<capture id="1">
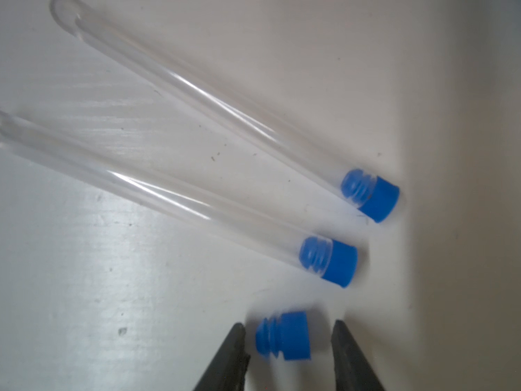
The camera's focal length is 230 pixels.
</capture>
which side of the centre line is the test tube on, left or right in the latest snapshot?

Right

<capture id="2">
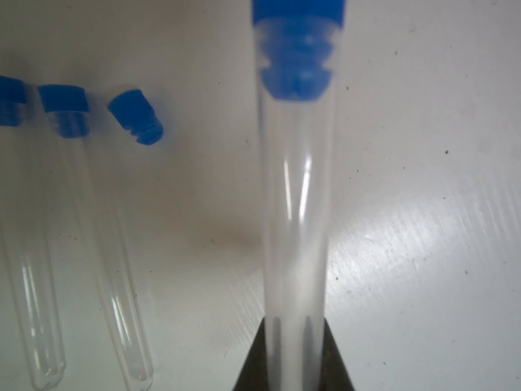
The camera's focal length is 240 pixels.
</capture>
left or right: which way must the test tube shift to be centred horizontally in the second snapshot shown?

Right

